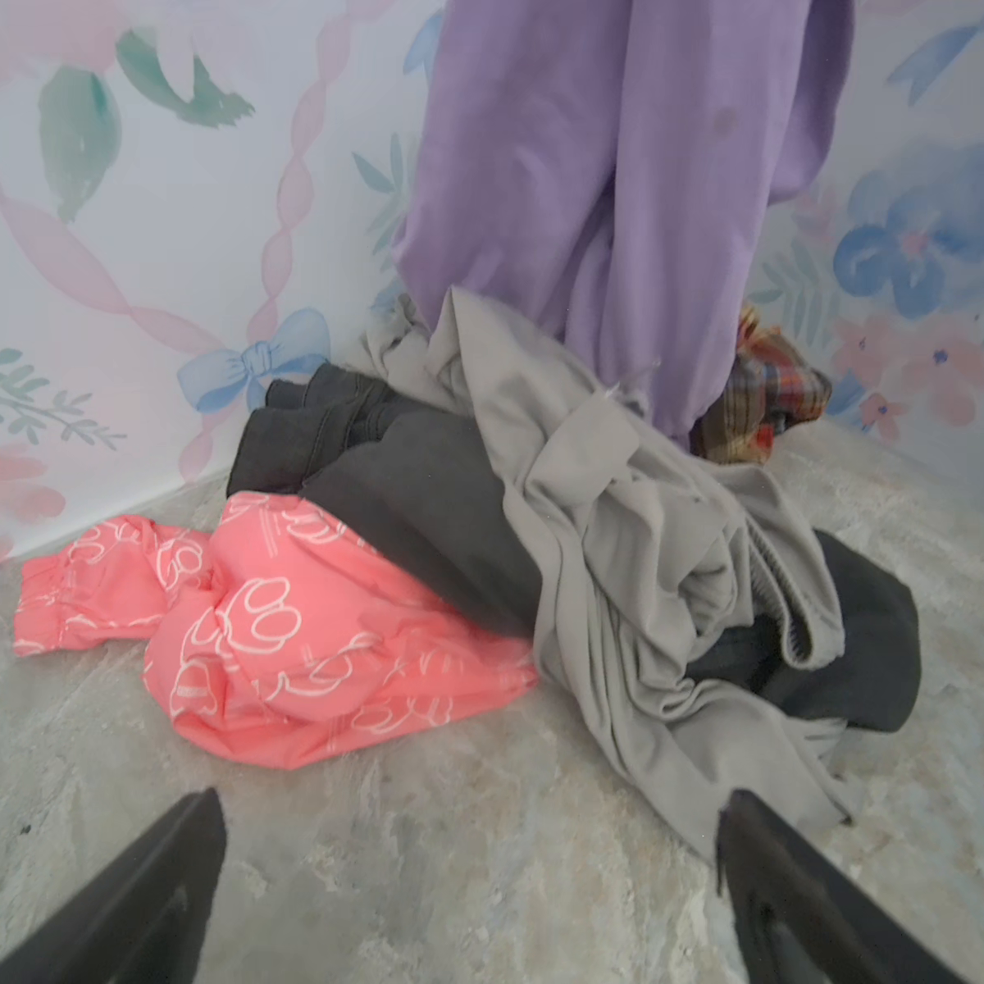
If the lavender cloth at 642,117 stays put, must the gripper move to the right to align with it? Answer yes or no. yes
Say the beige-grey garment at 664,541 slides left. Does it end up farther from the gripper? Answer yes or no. no
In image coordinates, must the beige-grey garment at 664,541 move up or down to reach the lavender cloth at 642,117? up
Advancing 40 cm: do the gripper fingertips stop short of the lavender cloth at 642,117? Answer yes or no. no
